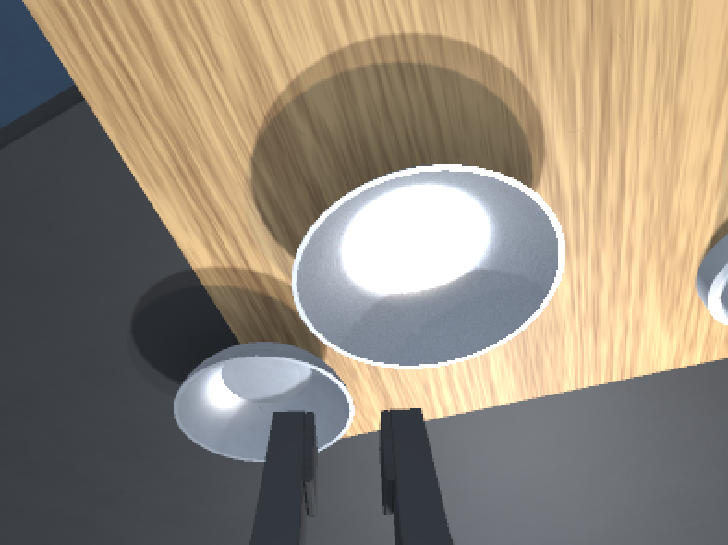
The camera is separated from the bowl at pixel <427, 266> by 39 centimetres.
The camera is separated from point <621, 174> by 36 centimetres.
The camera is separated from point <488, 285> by 39 centimetres.
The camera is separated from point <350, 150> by 34 centimetres.
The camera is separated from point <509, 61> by 31 centimetres.
